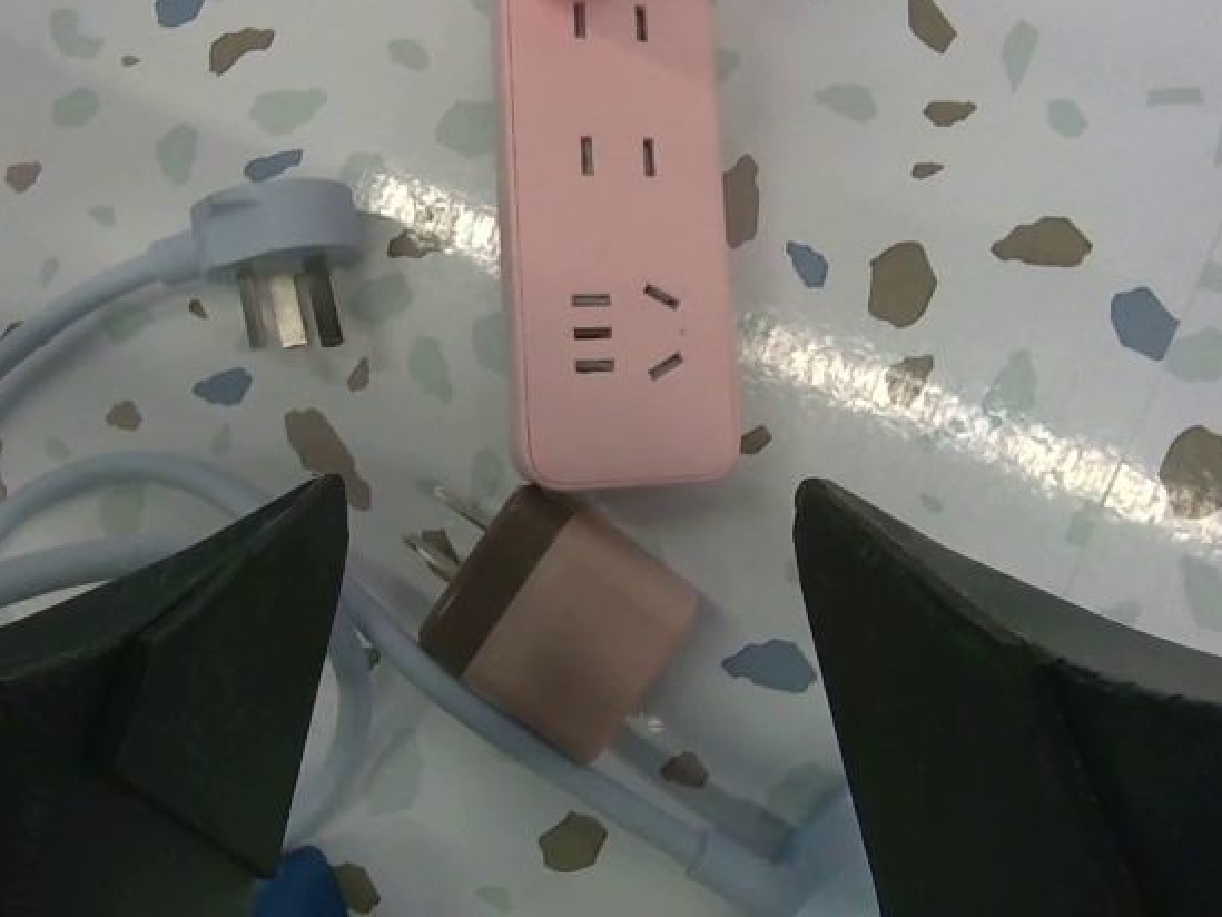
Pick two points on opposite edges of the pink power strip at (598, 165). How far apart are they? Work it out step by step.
Physical size ≈ 4.3 cm
Opposite edges: (504, 171), (717, 158)
Apparent size = sqrt((717 - 504)^2 + (171 - 158)^2) = 213 px
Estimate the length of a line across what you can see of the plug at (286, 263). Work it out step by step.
Physical size ≈ 3.4 cm
Opposite edges: (203, 267), (354, 260)
Apparent size = sqrt((354 - 203)^2 + (267 - 260)^2) = 151 px
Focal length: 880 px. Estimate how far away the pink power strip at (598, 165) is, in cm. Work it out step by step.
Depth = focal length * physical size / apparent size = 880 * 4.3 / 213 = 17.8 cm
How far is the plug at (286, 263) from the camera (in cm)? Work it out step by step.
Depth = focal length * physical size / apparent size = 880 * 3.4 / 151 = 19.8 cm
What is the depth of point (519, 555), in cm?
17.9
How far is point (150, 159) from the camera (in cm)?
22.9
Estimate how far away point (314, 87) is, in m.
0.22
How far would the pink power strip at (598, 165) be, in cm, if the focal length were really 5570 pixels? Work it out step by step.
Depth = focal length * physical size / apparent size = 5570 * 4.3 / 213 = 112.4 cm
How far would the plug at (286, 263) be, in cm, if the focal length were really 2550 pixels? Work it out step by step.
Depth = focal length * physical size / apparent size = 2550 * 3.4 / 151 = 57.4 cm
